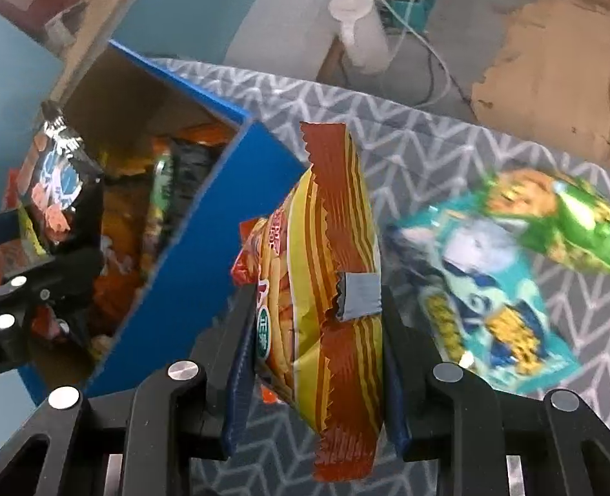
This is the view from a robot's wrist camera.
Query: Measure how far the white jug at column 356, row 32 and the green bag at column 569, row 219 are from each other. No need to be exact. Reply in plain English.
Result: The distance from the white jug at column 356, row 32 to the green bag at column 569, row 219 is 0.86 m.
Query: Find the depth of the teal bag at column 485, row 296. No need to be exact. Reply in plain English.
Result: The camera's distance to the teal bag at column 485, row 296 comes out to 0.25 m.
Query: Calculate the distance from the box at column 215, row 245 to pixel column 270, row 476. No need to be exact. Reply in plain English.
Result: Straight-line distance, the box at column 215, row 245 to pixel column 270, row 476: 0.20 m.
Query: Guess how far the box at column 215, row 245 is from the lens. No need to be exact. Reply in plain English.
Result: Relative to the camera, the box at column 215, row 245 sits at a depth of 0.28 m.
